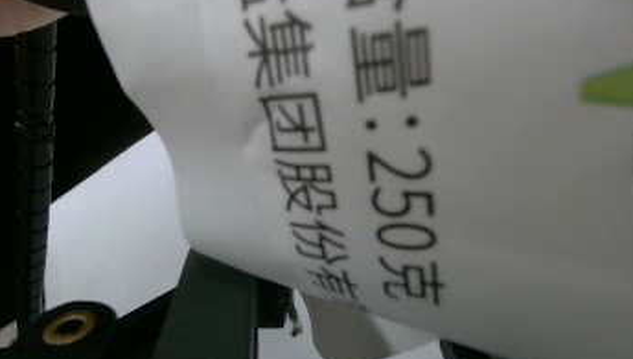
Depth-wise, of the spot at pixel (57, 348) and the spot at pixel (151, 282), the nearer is the spot at pixel (57, 348).
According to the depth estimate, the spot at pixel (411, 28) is 44 mm from the camera.
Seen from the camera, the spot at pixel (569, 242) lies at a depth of 47 mm.
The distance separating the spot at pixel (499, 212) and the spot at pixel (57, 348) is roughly 71 mm.
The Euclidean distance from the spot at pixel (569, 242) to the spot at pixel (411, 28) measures 30 mm.
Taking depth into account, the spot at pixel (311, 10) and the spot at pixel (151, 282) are 239 mm apart.
